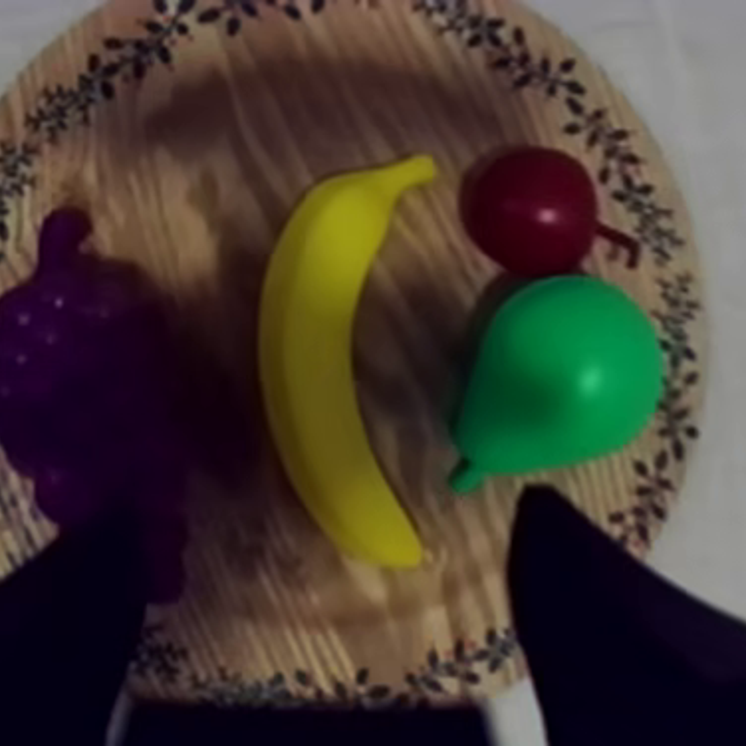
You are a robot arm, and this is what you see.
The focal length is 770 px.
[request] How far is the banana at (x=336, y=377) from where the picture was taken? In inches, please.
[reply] Approximately 9.7 inches.
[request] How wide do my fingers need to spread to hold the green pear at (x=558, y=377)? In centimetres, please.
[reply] Probably around 7.0 centimetres.
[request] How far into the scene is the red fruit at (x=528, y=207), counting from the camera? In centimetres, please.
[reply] The camera is 24.8 centimetres from the red fruit at (x=528, y=207).
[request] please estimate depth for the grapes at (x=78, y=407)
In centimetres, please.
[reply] 21.9 centimetres.
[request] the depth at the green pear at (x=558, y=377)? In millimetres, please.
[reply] The depth is 242 millimetres.
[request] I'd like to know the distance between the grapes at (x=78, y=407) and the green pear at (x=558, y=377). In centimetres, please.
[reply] I'd say 14.9 centimetres.
